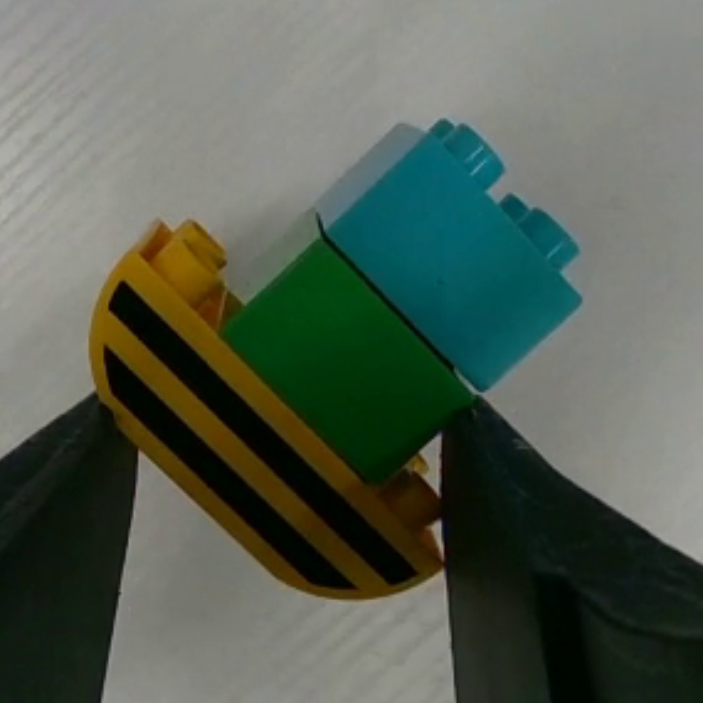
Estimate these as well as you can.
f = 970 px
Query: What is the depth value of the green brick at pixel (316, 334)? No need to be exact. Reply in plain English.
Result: Approximately 5 inches.
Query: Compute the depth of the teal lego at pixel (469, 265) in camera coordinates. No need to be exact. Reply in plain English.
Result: 5 inches, roughly.
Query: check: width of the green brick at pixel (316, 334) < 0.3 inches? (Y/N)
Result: N
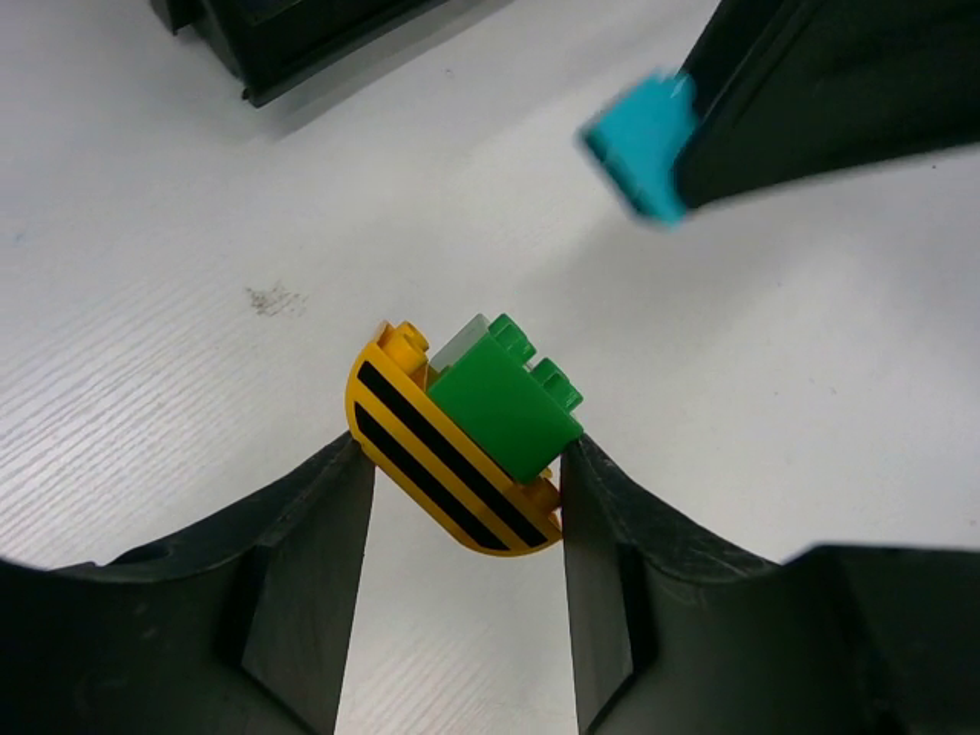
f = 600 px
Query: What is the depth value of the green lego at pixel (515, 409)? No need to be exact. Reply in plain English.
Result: Approximately 5 inches.
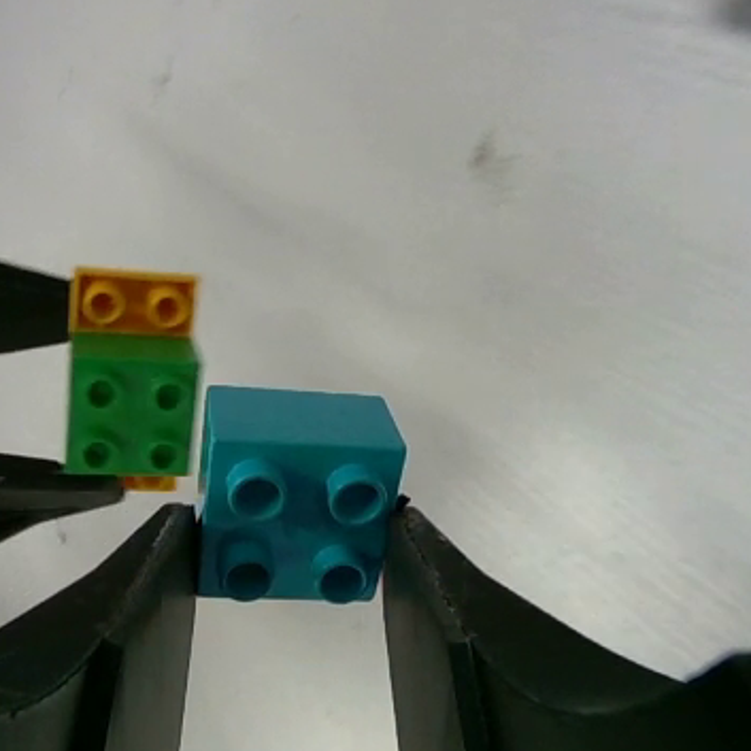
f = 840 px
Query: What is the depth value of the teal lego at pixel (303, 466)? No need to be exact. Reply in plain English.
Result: Approximately 5 inches.
